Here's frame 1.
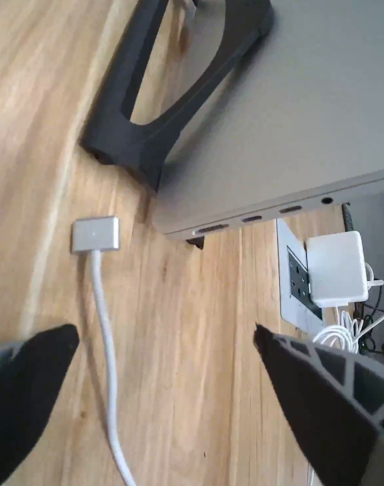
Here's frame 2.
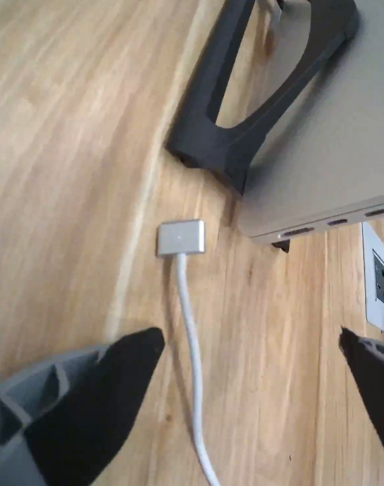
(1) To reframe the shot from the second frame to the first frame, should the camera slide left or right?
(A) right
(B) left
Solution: (A) right
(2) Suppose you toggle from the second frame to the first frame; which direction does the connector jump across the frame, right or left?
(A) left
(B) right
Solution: (A) left
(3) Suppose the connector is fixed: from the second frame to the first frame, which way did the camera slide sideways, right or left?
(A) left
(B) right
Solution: (B) right
